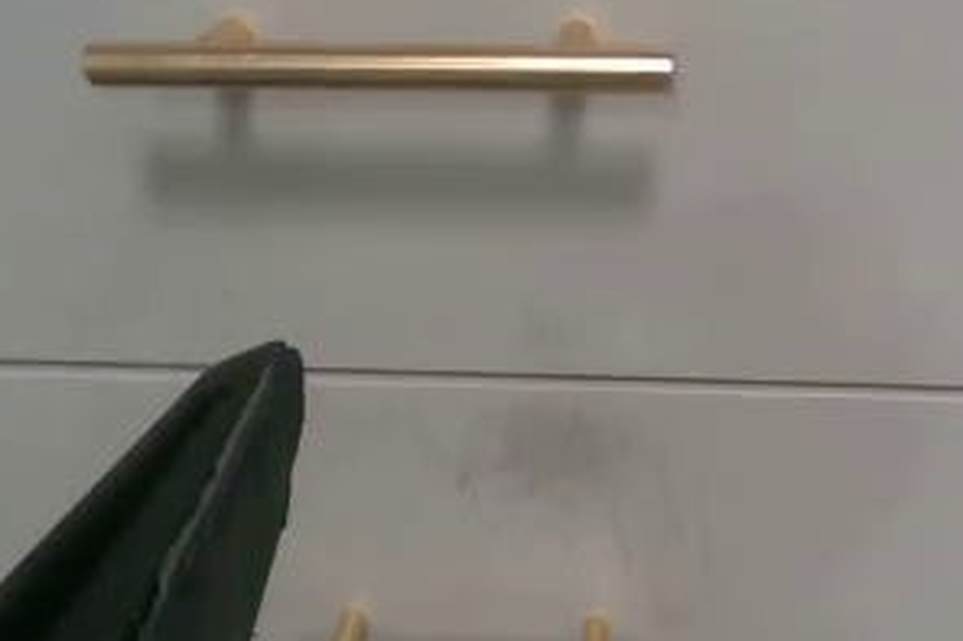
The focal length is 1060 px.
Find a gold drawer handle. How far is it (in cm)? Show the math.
Position in the image: (216, 63)
Endpoints: (82, 52), (671, 57)
Size in the image = sqrt((671 - 82)**2 + (57 - 52)**2) = 589 px
Real size ~ 15.7 cm
Distance from the camera = focal length * real size / size in the image = 1060 * 15.7 / 589 = 28.3 cm
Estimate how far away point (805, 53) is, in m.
0.307
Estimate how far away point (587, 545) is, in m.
0.427
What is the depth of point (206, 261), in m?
0.344
